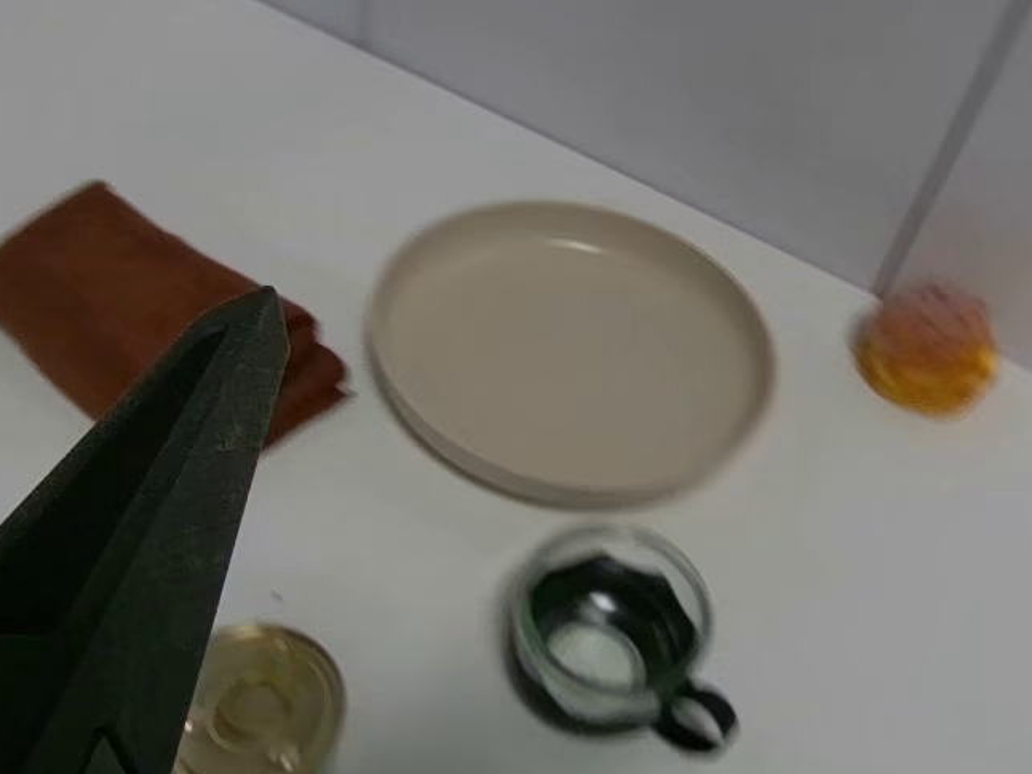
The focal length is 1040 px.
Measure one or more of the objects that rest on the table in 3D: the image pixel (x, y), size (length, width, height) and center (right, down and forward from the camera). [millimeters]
1. glass cup: [609, 626], [91, 79, 46], [38, 103, 415] mm
2. beige plate: [553, 353], [206, 195, 19], [30, -23, 553] mm

